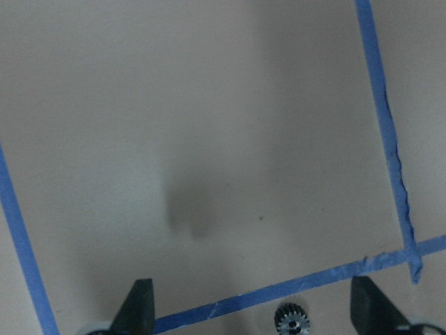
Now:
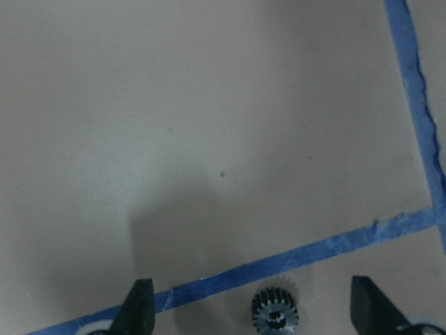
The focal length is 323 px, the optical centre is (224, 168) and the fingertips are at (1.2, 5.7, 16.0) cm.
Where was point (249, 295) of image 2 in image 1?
[273, 309]
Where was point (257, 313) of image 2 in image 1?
[280, 322]
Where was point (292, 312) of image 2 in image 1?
[305, 321]
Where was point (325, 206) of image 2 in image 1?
[329, 243]
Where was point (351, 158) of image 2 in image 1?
[348, 211]
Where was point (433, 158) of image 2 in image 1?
[405, 215]
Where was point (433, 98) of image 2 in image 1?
[406, 174]
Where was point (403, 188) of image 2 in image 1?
[384, 234]
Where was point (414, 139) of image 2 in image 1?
[393, 201]
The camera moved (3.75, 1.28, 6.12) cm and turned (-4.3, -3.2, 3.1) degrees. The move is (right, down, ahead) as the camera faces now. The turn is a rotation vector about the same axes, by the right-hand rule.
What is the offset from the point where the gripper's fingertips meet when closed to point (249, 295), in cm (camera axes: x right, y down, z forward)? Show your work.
Match in image 1: (273, 309)
Lens distortion: small
With the camera's turn undone = (273, 309) rotated by (4.3, 3.2, -3.1) degrees = (297, 279)
Disparity in x = 297 - 249 = 48 px
Pixels from centre = 297 - 224 = 73 px
Depth = (focal length × move right - pixels from centre × move ahead) / disparity = (323 × 3.75 - 73 × 6.12) / 48 = (1211.25 - 446.76) / 48 = 764.49 / 48 = 15.9 cm
Right of the camera = (x - centre x) × depth / focal length = (249 - 224) × 15.9 / 323 = 1.2 cm
Down from the camera = (y - centre y) × depth / focal length = (295 - 168) × 15.9 / 323 = 6.3 cm
From the fingertips = (right, down, depth) - fingertips = (1.2, 6.3, 15.9) - (1.2, 5.7, 16.0) = (0.0, 0.6, -0.1) cm
Between the fingers? yes
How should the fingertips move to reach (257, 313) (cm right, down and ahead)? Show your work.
Match in image 1: (280, 322)
Lens distortion: small
With the camera's turn undone = (280, 322) rotated by (4.3, 3.2, -3.1) degrees = (304, 291)
Disparity in x = 304 - 257 = 47 px
Pixels from centre = 304 - 224 = 80 px
Depth = (focal length × move right - pixels from centre × move ahead) / disparity = (323 × 3.75 - 80 × 6.12) / 47 = (1211.25 - 489.6) / 47 = 721.65 / 47 = 15.4 cm
Right of the camera = (x - centre x) × depth / focal length = (257 - 224) × 15.4 / 323 = 1.6 cm
Down from the camera = (y - centre y) × depth / focal length = (313 - 168) × 15.4 / 323 = 6.9 cm
From the fingertips = (right, down, depth) - fingertips = (1.6, 6.9, 15.4) - (1.2, 5.7, 16.0) = (0.4, 1.2, -0.6) cm
Between the fingers? maybe
